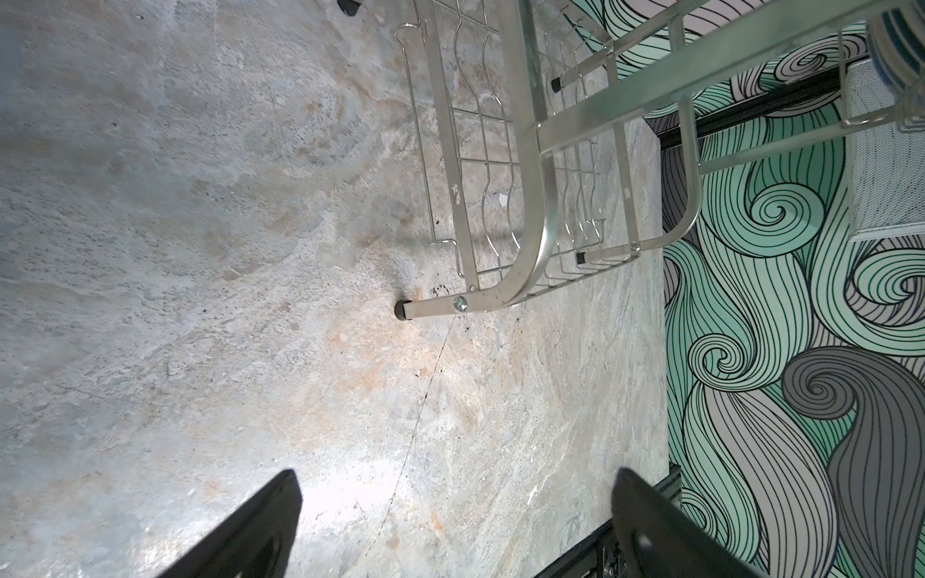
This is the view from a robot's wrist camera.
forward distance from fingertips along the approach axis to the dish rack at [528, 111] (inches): 4.1
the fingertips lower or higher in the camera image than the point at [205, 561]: higher
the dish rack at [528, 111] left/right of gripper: right
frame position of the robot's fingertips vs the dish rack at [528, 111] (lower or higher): lower
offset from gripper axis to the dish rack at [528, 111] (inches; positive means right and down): 1.3, -3.6
